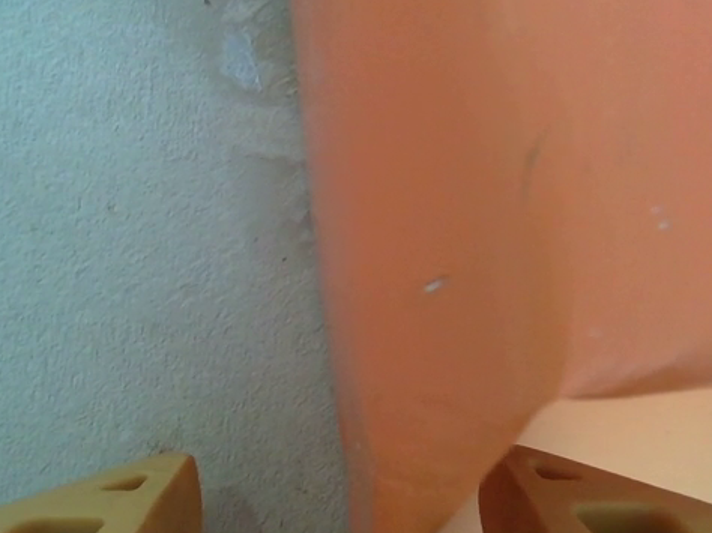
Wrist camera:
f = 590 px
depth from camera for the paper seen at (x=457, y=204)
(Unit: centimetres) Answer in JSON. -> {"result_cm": 11.1}
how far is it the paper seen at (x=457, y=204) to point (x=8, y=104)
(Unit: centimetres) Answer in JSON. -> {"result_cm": 8.2}
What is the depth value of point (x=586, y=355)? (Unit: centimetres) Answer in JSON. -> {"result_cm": 11.7}
